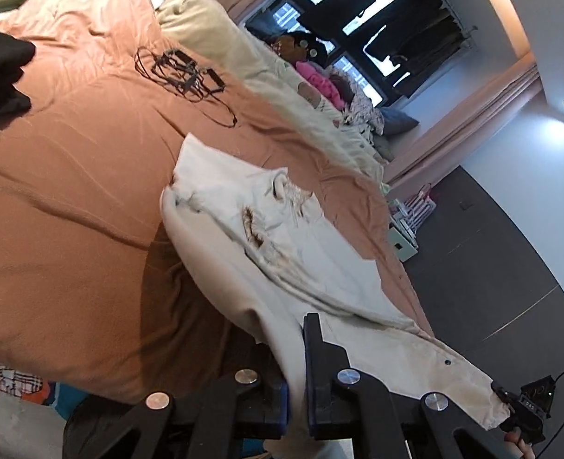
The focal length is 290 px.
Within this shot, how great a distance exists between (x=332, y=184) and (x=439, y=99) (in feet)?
6.412

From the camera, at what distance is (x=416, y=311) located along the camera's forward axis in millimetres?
975

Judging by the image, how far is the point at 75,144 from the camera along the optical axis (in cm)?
31.8

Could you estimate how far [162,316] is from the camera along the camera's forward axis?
276mm

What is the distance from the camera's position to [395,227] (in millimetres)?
1920

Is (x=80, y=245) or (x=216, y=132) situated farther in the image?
(x=216, y=132)

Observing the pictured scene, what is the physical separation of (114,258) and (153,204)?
0.413ft

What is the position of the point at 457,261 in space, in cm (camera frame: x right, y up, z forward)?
(127.0, -21.6, 177.9)

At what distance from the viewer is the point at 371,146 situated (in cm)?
207.7

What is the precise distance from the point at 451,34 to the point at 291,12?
4.612 ft

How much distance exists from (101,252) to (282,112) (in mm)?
1086

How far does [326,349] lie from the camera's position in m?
0.088

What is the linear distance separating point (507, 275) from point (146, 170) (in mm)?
2016

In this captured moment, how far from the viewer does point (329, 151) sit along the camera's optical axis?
50.91 inches

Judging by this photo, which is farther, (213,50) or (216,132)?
(213,50)

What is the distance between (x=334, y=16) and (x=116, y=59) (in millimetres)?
1815

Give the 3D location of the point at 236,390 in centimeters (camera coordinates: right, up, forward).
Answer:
(-1.3, -4.4, 6.9)

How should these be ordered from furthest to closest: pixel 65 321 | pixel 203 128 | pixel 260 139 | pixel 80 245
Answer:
pixel 260 139 → pixel 203 128 → pixel 80 245 → pixel 65 321

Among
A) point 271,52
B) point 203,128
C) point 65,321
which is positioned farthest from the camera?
point 271,52

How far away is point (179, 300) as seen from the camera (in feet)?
1.014

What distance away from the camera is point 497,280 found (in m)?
1.472

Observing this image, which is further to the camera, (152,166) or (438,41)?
(438,41)

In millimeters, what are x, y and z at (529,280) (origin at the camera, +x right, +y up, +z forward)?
(1582, -297, 1282)
